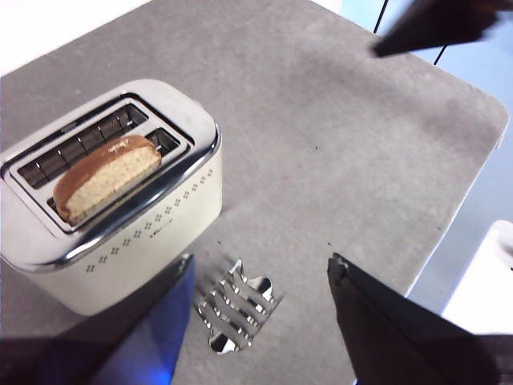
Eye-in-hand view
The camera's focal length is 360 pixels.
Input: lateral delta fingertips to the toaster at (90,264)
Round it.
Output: Left 17 cm
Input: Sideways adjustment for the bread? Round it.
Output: Left 14 cm
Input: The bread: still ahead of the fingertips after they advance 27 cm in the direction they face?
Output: No
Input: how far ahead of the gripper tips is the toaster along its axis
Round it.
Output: 19 cm
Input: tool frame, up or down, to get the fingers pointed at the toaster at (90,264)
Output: Down
